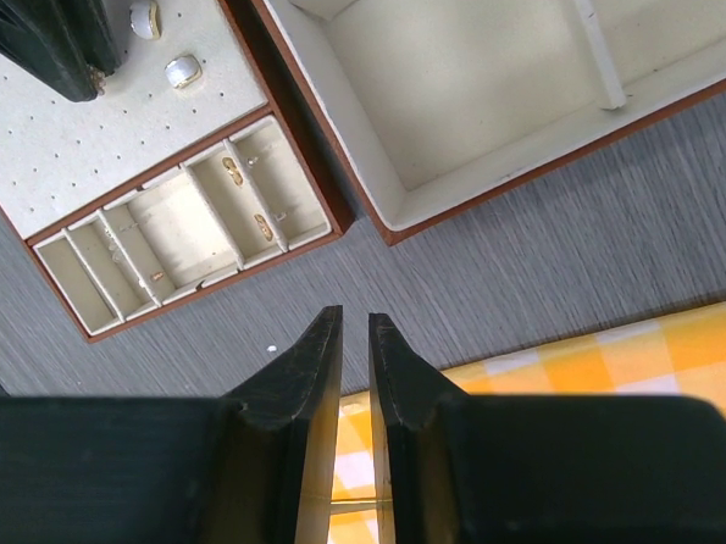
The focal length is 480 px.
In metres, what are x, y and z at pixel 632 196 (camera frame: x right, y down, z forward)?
(0.113, -0.031, 0.198)

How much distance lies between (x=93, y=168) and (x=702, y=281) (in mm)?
274

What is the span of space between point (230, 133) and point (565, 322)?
173 mm

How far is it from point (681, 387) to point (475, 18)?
0.186 metres

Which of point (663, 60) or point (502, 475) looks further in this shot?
point (663, 60)

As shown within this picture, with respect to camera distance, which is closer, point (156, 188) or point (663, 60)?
point (663, 60)

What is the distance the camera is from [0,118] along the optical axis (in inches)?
8.38

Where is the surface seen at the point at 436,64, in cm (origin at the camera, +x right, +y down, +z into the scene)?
(2.9, -8.3, 18.9)

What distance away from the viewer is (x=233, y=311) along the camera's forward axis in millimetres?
256

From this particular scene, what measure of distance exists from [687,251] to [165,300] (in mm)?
240

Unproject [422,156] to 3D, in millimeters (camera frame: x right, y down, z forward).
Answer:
(25, -49, 203)

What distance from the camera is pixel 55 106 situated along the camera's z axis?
206 mm

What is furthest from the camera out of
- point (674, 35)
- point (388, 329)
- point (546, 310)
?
point (546, 310)

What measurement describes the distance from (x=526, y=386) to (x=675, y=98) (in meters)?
0.146

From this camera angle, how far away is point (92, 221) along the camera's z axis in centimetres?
22.9

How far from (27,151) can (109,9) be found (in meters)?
0.079

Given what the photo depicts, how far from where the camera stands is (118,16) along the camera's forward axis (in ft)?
0.614

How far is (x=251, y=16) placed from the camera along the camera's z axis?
0.631 ft

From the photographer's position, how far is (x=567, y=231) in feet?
0.682

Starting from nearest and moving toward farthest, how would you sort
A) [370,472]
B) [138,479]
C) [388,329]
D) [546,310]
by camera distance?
1. [138,479]
2. [388,329]
3. [546,310]
4. [370,472]

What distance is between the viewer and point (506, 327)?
0.754 ft

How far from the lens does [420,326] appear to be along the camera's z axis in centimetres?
23.8

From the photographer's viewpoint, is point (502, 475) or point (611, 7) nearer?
point (502, 475)
